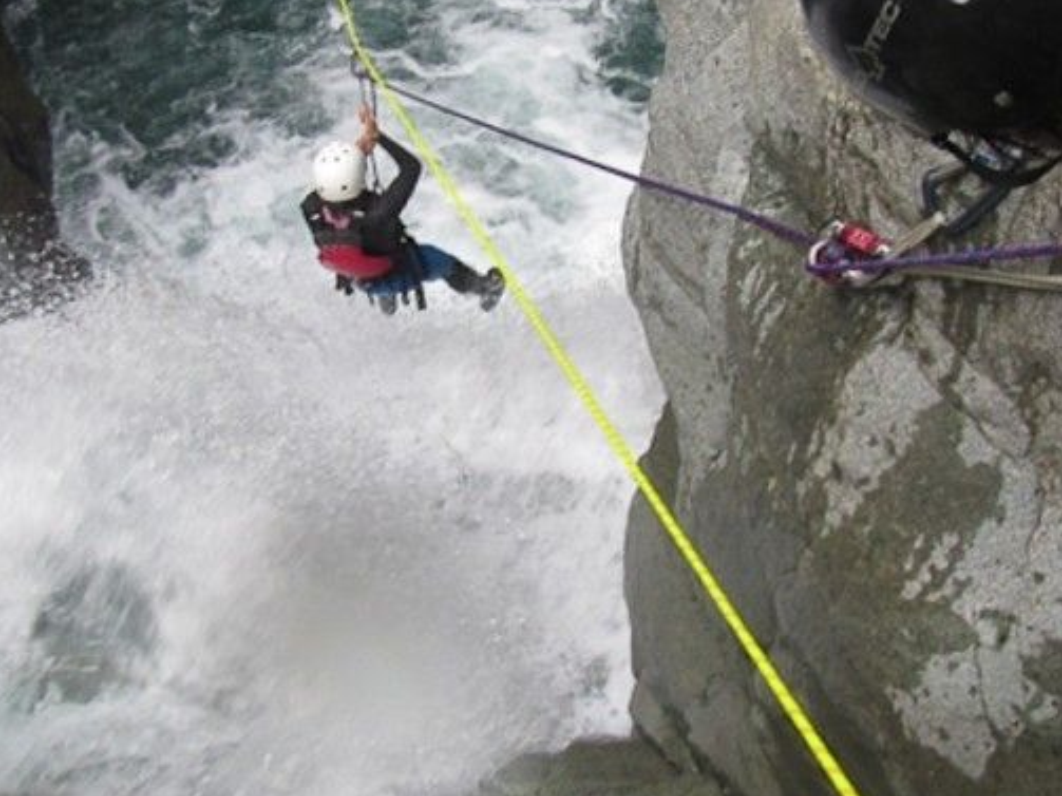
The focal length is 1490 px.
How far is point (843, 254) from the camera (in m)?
3.32
